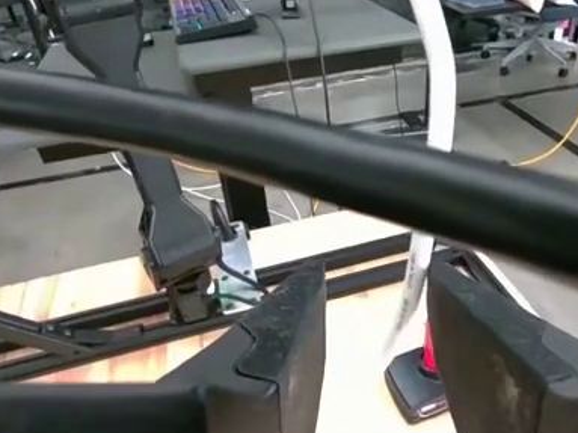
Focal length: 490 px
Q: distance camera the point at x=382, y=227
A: 0.74 metres
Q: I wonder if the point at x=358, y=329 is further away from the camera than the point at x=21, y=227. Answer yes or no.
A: no
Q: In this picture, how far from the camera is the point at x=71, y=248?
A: 2.12 metres
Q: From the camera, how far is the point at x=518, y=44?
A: 3.32 metres
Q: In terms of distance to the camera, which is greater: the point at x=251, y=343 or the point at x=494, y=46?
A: the point at x=494, y=46
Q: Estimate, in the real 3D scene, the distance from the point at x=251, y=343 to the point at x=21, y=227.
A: 2.52 metres
